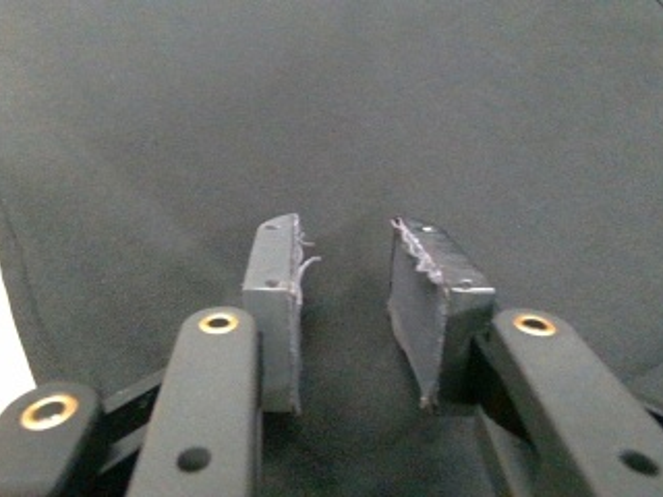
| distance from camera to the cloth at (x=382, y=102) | 16.9cm |
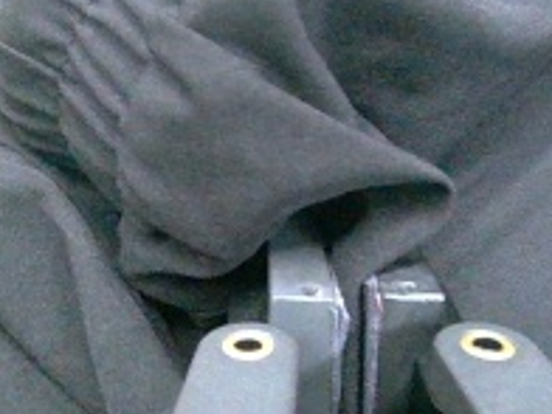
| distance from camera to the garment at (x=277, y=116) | 8.5cm |
